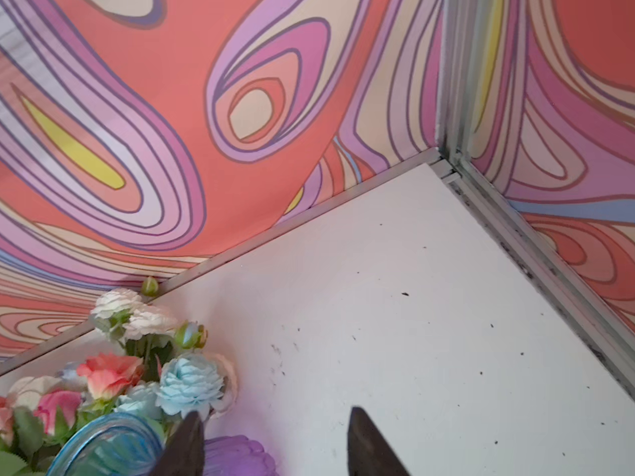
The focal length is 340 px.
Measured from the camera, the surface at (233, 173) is 46.0 cm away.
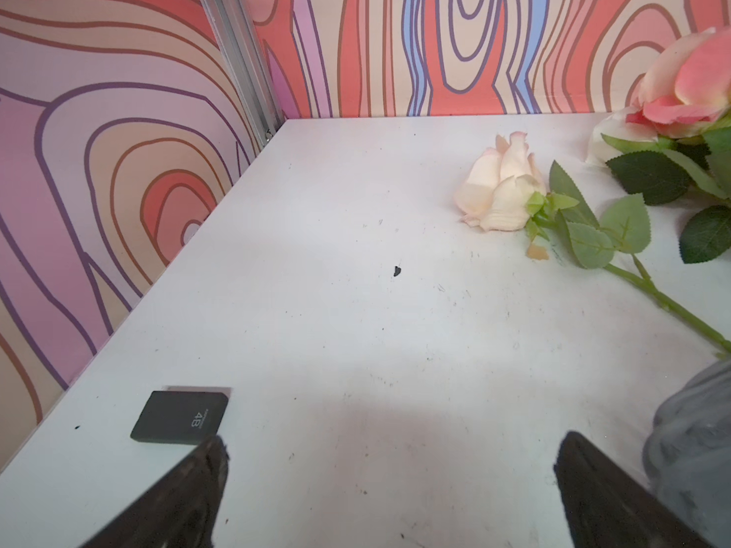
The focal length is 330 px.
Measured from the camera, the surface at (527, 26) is 33.8 cm away.
